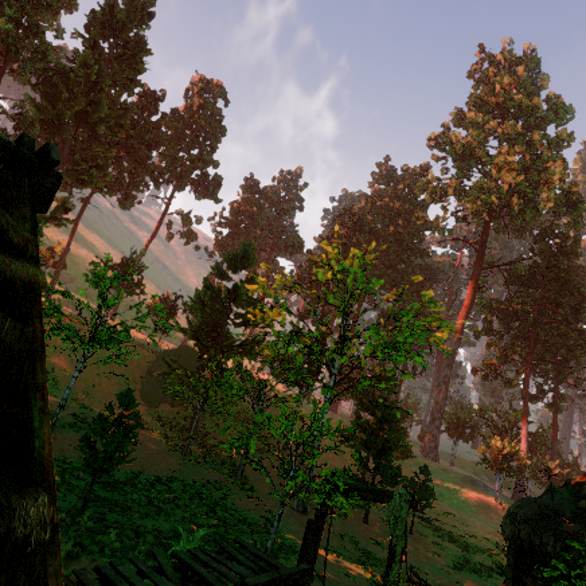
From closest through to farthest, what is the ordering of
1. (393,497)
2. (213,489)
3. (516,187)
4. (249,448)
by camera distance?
(249,448), (393,497), (213,489), (516,187)

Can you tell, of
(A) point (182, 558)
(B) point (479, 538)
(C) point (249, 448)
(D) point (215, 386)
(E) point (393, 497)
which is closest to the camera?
(A) point (182, 558)

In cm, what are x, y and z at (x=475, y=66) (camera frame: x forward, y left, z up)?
(5838, -2506, 3156)

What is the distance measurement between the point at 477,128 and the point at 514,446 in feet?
120

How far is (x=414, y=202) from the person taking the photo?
6173cm

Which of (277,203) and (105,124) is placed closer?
(105,124)

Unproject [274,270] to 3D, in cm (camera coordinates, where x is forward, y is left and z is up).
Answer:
(5937, 267, 338)

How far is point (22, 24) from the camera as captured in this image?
30.6 meters

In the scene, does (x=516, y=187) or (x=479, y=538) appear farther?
(x=516, y=187)

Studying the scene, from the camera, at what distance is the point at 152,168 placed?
42890mm

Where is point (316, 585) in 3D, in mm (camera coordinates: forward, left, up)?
(15136, -666, -9260)

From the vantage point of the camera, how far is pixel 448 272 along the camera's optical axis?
227ft

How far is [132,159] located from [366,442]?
113 ft

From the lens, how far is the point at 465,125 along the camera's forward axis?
57397 millimetres

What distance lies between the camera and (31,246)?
4.22 m

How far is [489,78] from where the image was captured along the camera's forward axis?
5436 centimetres

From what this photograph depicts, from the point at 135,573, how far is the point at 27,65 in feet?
115

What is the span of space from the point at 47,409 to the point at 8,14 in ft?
127

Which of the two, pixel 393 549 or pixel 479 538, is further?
pixel 479 538

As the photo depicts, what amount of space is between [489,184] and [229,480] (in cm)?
3895

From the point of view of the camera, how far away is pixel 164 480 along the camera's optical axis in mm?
19821

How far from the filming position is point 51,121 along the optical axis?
33688mm

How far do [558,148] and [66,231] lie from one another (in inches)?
2771
